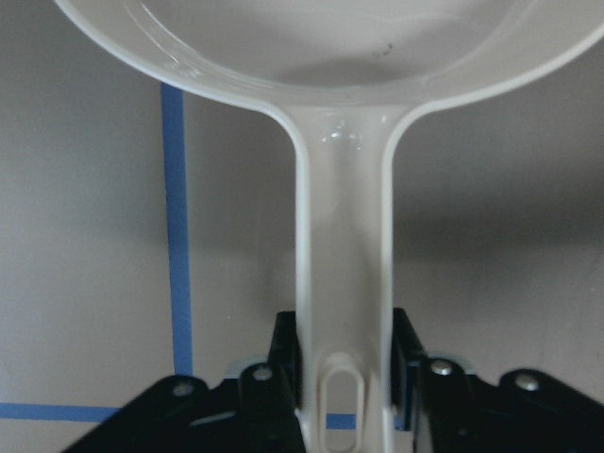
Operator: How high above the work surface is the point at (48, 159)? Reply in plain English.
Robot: Measured up from the work surface, the point at (48, 159) is at 0.0 inches.
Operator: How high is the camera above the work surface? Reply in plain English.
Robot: The camera is 8.2 inches above the work surface.
